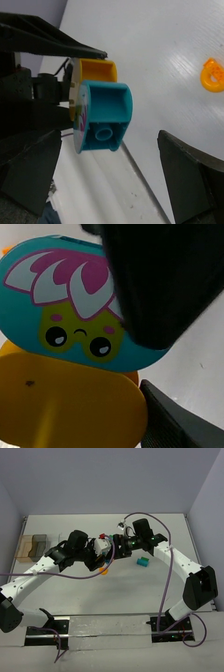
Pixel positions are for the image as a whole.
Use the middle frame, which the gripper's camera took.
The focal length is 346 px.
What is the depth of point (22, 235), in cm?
34.3
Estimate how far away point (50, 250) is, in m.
0.106
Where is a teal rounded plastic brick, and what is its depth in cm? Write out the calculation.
Position in the image: (52, 302)
Edges: (21, 243), (102, 368)
Size in the image = sqrt((102 - 21)^2 + (368 - 243)^2) = 149 px
Actual size ≈ 4.8 cm
Distance = focal length * actual size / size in the image = 346 * 4.8 / 149 = 11.1 cm
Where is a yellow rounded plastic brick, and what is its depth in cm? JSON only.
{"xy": [60, 426], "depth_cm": 12.5}
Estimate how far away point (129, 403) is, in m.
0.121
